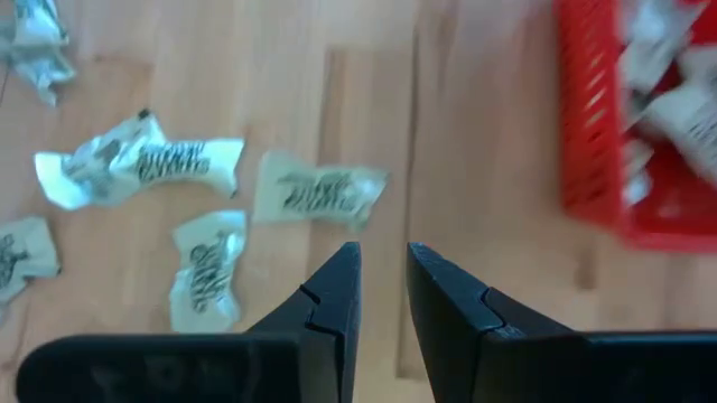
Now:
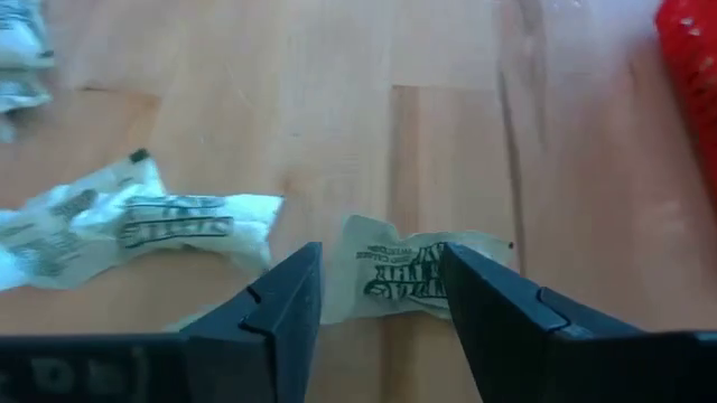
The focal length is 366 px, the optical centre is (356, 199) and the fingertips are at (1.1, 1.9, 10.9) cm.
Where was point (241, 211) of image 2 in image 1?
[216, 153]
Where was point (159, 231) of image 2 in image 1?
[163, 170]
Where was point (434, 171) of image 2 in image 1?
[353, 120]
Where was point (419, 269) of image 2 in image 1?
[321, 190]
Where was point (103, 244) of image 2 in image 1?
[130, 179]
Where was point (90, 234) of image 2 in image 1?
[120, 172]
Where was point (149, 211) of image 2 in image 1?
[155, 157]
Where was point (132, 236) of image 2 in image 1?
[146, 174]
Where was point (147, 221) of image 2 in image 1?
[154, 164]
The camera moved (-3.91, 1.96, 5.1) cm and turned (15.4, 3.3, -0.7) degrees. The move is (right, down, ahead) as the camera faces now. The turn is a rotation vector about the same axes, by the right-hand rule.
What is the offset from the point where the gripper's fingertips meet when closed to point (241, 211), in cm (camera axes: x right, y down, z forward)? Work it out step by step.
Same point in image 1: (216, 153)
Lens distortion: small
Without the rotation = (216, 153) rotated by (-15.4, -3.3, 0.7) degrees = (191, 250)
Shift in x = 191 - 241 = -50 px
Pixels from centre = 191 - 356 = -165 px
Depth = (focal length * move right - pixels from centre * move ahead) / shift = (366 * (-3.91) - (-165) * 5.1) / (-50) = (-1431.06 - (-841.5)) / (-50) = -589.56 / (-50) = 11.8 cm
Right of the camera = (x - centre x) * depth / focal length = (241 - 356) * 11.8 / 366 = -3.7 cm
Down from the camera = (y - centre y) * depth / focal length = (211 - 199) * 11.8 / 366 = 0.4 cm
From the fingertips = (right, down, depth) - fingertips = (-3.7, 0.4, 11.8) - (1.1, 1.9, 10.9) = (-4.8, -1.5, 0.9) cm
Between the fingers? maybe
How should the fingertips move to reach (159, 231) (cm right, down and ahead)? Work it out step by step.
Same point in image 1: (163, 170)
Lens distortion: small
Without the rotation = (163, 170) rotated by (-15.4, -3.3, 0.7) degrees = (132, 267)
Shift in y = 267 - 231 = 36 px
Pixels from centre = 267 - 199 = 68 px
Depth = (focal length * move down - pixels from centre * move ahead) / shift = (366 * 1.96 - 68 * 5.1) / 36 = (717.36 - 346.8) / 36 = 370.56 / 36 = 10.3 cm
Right of the camera = (x - centre x) * depth / focal length = (159 - 356) * 10.3 / 366 = -5.5 cm
Down from the camera = (y - centre y) * depth / focal length = (231 - 199) * 10.3 / 366 = 0.9 cm
From the fingertips = (right, down, depth) - fingertips = (-5.5, 0.9, 10.3) - (1.1, 1.9, 10.9) = (-6.6, -1.0, -0.6) cm
Between the fingers? no
